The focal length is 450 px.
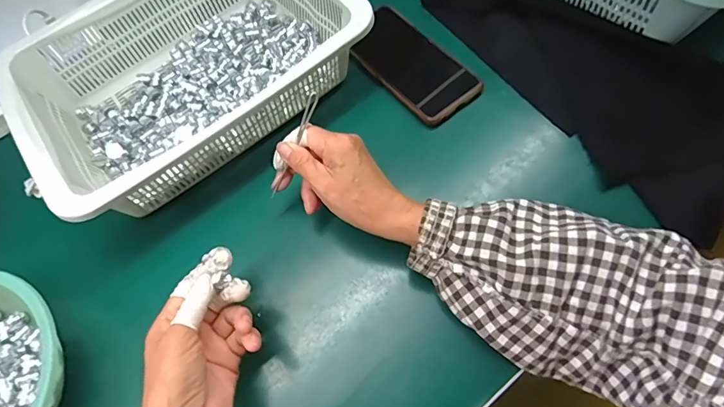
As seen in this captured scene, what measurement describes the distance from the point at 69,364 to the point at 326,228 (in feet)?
0.86

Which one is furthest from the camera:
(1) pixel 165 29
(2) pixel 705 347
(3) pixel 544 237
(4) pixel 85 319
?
(1) pixel 165 29

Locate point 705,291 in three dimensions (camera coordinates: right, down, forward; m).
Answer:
(0.220, 0.056, 0.296)

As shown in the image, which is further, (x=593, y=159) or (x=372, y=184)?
(x=593, y=159)

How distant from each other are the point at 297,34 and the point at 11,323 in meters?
0.40

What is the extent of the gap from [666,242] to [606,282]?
5.6cm

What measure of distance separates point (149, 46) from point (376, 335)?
44.0cm

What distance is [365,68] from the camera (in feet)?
1.61

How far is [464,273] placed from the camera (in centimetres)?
34.3

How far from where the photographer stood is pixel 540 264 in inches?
12.89

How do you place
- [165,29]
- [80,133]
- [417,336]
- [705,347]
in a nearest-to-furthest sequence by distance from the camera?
[705,347] < [417,336] < [80,133] < [165,29]

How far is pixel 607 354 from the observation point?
323mm

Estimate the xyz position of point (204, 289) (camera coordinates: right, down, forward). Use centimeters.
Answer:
(-11.7, 6.3, 33.0)

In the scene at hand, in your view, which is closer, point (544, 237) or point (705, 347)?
point (705, 347)

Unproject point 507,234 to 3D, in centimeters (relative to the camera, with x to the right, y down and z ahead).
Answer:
(10.7, 2.3, 33.7)

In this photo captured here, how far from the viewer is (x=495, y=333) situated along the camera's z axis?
1.113 feet

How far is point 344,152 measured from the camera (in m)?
0.35

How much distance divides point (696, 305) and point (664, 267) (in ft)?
0.10

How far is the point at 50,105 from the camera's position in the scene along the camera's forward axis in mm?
467

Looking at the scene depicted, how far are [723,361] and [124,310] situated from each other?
472 mm

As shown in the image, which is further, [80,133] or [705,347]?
[80,133]

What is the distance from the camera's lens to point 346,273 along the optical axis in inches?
15.76

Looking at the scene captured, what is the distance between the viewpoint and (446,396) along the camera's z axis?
35.2 centimetres
